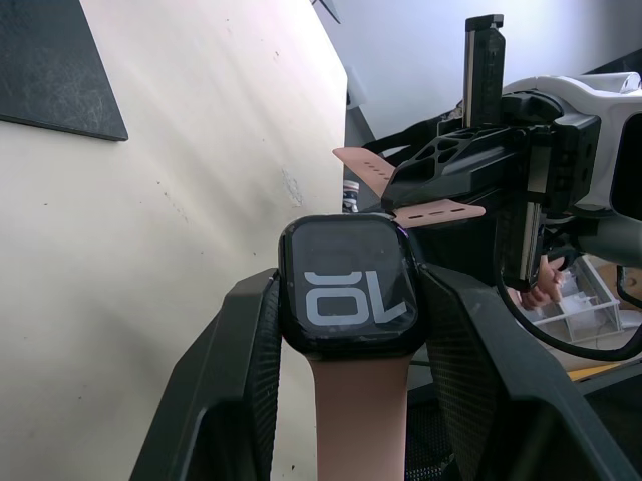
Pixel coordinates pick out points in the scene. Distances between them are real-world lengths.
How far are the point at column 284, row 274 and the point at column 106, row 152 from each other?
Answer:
77 millimeters.
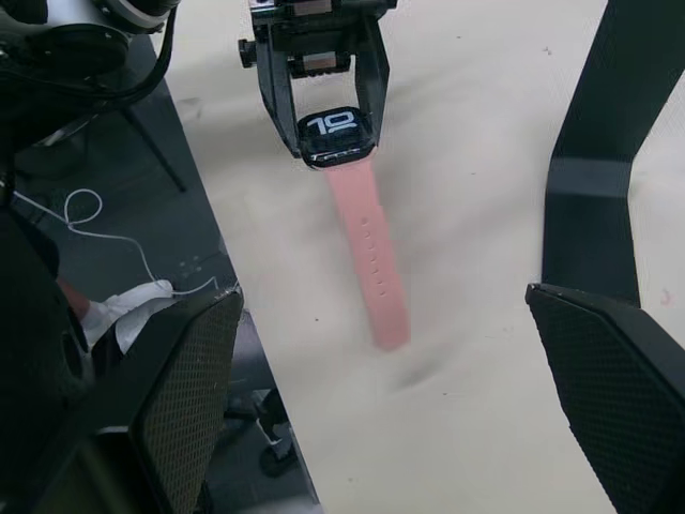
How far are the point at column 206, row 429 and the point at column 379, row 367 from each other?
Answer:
188 millimeters.
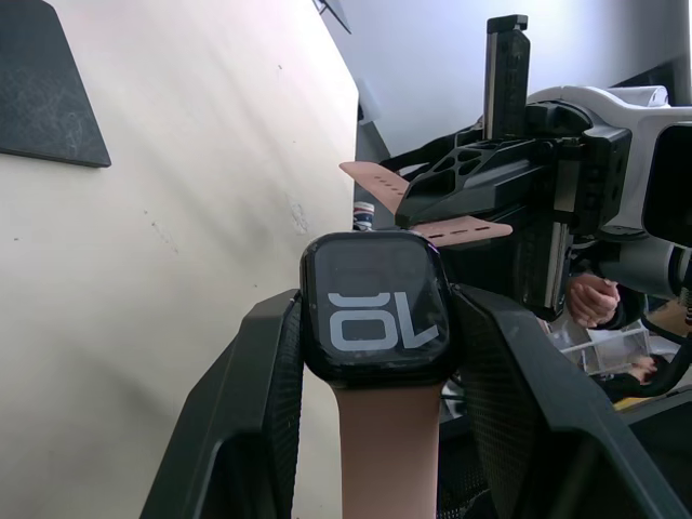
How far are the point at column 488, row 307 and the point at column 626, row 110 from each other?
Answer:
128 millimeters.
